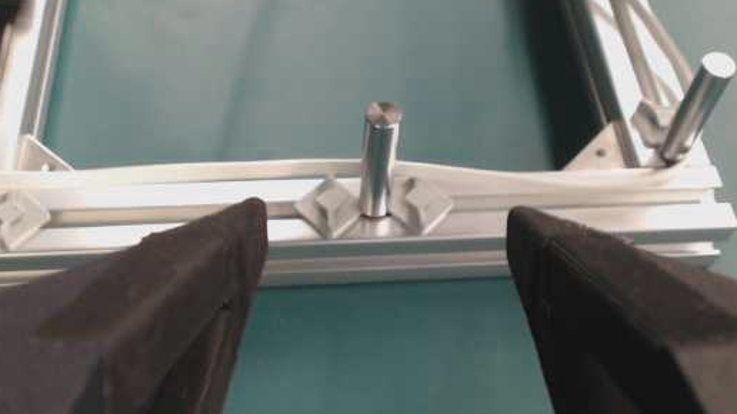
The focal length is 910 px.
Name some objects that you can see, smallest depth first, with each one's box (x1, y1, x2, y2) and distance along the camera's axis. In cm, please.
1. silver metal rod: [359, 101, 403, 218]; 30.4 cm
2. silver metal rod: [660, 53, 737, 163]; 33.2 cm

